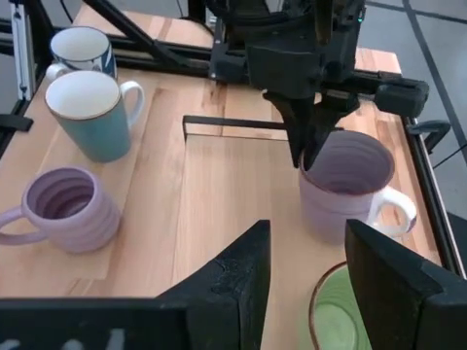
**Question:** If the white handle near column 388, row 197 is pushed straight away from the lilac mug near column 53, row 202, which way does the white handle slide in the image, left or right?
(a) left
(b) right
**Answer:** (b)

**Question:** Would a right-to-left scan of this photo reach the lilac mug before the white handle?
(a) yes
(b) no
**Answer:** (b)

